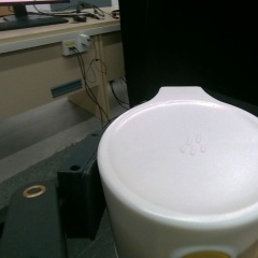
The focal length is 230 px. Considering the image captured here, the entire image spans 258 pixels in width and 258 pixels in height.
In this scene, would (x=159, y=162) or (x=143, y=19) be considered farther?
(x=143, y=19)

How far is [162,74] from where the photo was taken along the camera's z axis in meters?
1.518

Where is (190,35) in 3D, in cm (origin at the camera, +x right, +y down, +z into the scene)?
(34.8, -52.2, 127.6)

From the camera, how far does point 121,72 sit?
1842mm

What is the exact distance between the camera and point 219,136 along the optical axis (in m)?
0.076

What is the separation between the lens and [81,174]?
7.2cm

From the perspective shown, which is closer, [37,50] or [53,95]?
[37,50]

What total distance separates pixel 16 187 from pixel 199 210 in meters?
1.637

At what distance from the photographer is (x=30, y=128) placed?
2.041 metres

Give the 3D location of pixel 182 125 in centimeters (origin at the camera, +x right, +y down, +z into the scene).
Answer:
(1.9, -0.1, 8.2)

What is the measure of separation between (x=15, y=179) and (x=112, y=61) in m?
1.017

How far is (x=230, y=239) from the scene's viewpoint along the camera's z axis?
5.5 cm

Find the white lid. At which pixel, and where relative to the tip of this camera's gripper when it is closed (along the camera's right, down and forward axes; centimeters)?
(196, 156), offset (-0.4, 0.1, -4.0)

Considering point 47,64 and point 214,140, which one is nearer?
point 214,140

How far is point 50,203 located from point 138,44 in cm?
155.0

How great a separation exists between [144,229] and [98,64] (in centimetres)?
168.7

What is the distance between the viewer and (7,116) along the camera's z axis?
1.466 m

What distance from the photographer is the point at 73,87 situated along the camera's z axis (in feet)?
5.423
